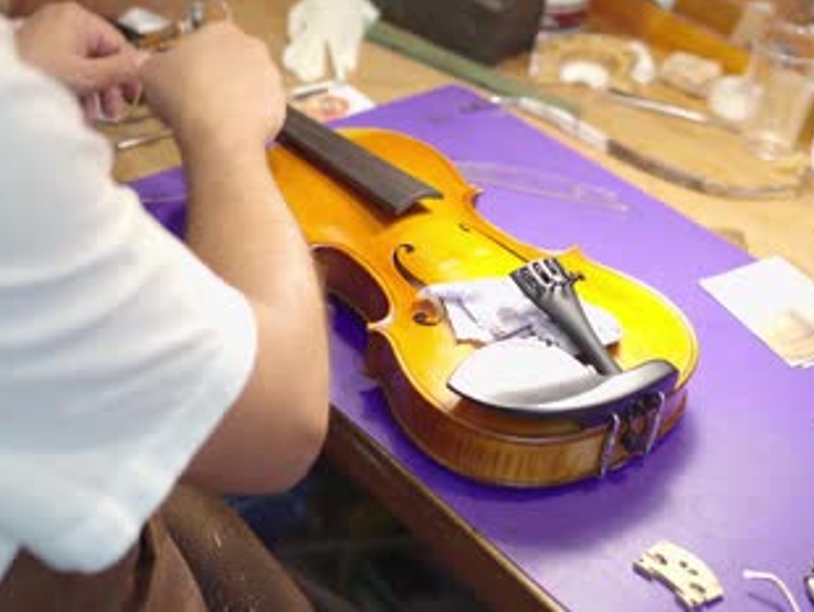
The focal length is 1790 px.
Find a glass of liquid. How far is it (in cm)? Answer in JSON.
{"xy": [783, 85], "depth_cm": 130.4}
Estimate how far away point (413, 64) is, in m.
1.380
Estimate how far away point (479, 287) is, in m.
1.044
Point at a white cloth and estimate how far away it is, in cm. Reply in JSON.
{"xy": [329, 30], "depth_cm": 139.0}
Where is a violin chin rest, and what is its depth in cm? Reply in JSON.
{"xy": [555, 382], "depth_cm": 96.4}
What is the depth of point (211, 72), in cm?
103.7
